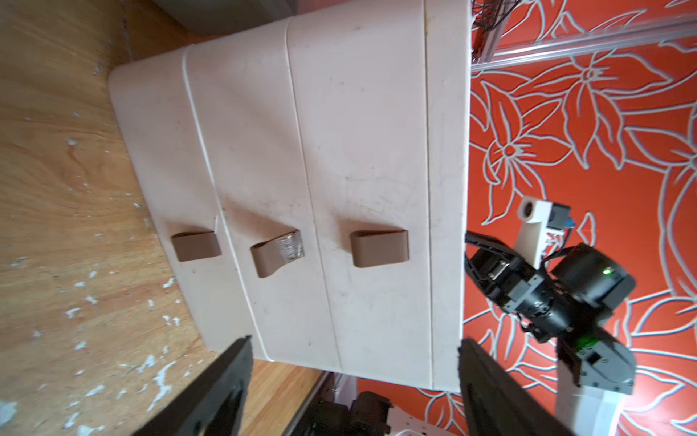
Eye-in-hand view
> For my depth test, please say which of point [217, 388] and point [501, 125] is the farther object.
point [501, 125]
> How much more distant than point [305, 301] is point [187, 344]? [metres] Digits only.
0.044
> At what distance from the camera does point [188, 174] appear? [metres] Digits only.
0.184
> Estimate the true distance between point [501, 125] and point [188, 174]. [metres] Digits only.
0.755
> What distance is point [73, 332] from the camera at? [metres] Digits only.
0.163
> Measure the straight-line distance from point [305, 301] to point [73, 332]. [metres] Digits only.
0.153
